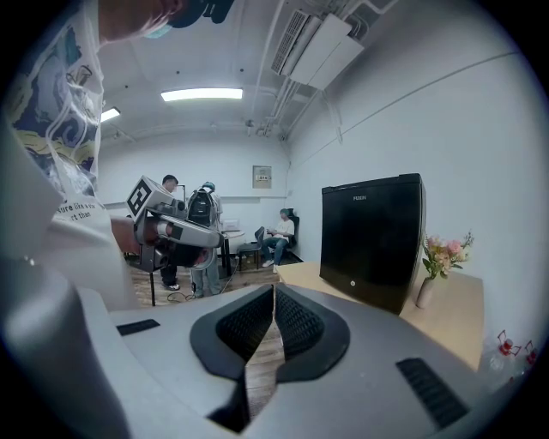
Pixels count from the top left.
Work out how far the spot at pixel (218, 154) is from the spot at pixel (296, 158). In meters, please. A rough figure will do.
1.8 m
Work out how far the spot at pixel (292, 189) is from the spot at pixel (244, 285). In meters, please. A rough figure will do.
2.3 m
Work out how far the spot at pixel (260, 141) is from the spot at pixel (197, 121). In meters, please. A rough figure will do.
1.6 m
